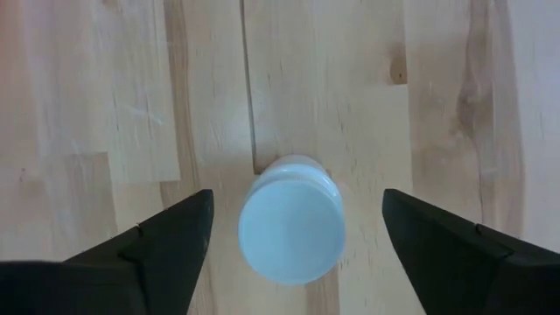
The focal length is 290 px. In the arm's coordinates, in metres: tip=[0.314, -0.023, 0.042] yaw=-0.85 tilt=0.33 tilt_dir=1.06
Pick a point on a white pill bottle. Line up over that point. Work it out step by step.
White pill bottle: pixel (290, 229)
Where the gripper would land: (305, 205)
Gap right in the picture ≈ -0.005 m
Gap up in the picture ≈ -0.004 m
Picture right, in the arm's axes = (cos(yaw), sin(yaw)) = (cos(-0.85), sin(-0.85)) = (0.660, -0.751)
Picture up, in the arm's axes = (-sin(yaw), cos(yaw)) = (0.751, 0.660)
Move = gap right × picture right + gap up × picture up = -0.005 × (0.660, -0.751) + (-0.004) × (0.751, 0.660) = (-0.006, 0.001) m
New position = tip + move = (0.314, -0.023) + (-0.006, 0.001) = (0.308, -0.022) m
Length of the move = √((-0.006)² + 0.001²) = 0.006 m
Already lined up (within 0.02 m)? 0.006 < 0.02, so yes
